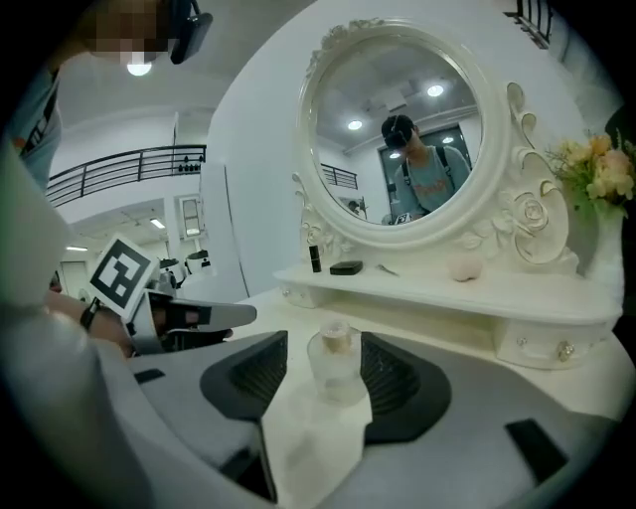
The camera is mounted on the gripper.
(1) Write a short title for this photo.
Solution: Gripper at a White Vanity Table
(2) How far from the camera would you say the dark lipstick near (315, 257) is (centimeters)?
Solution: 39.9 centimetres.
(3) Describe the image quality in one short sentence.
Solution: The image is slightly soft, with fisheye distortion and dark, vignetted corners.
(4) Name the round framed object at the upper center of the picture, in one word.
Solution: Mirror
